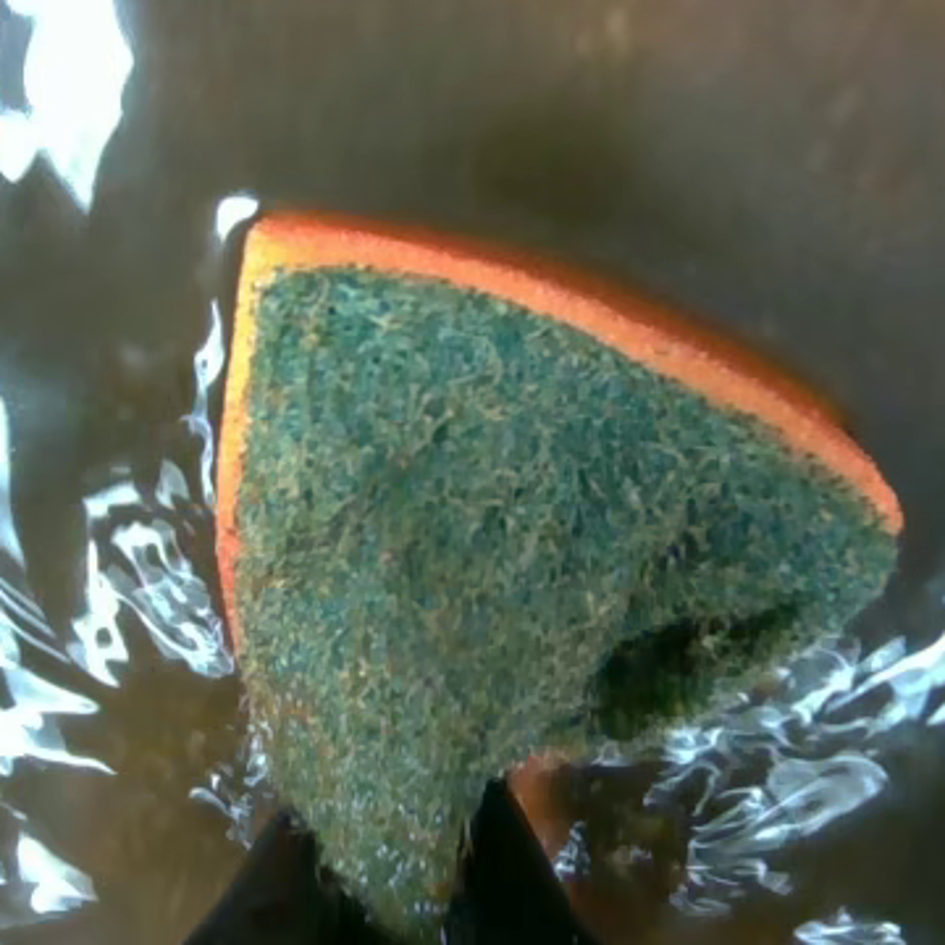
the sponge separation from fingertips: 4 cm
